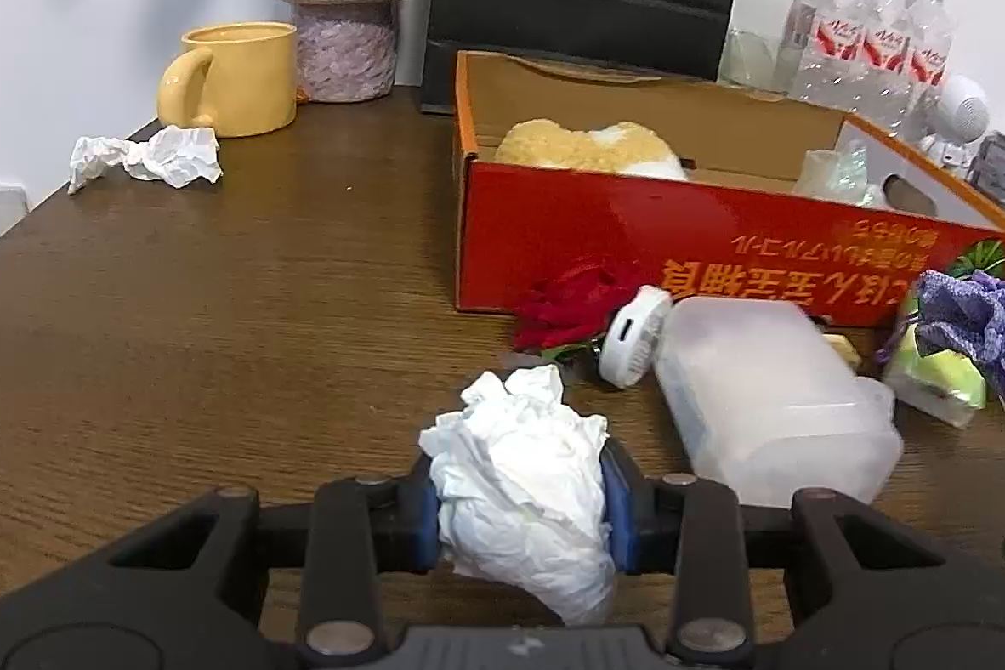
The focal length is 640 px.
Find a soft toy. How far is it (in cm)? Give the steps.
Location: (623, 150)
Endpoints: (504, 137), (673, 152)
Size in the image = sqrt((673 - 504)^2 + (152 - 137)^2) = 170 px
Physical size: about 9.3 cm
Distance = focal length * physical size / size in the image = 640 * 9.3 / 170 = 35.0 cm
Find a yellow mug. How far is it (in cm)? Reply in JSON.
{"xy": [231, 81], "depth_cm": 41.4}
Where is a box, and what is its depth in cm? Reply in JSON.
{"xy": [732, 230], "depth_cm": 26.6}
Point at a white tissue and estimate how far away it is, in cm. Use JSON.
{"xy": [174, 157], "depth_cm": 36.1}
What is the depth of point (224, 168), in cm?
39.0
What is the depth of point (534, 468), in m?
0.123
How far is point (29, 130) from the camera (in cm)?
61.8
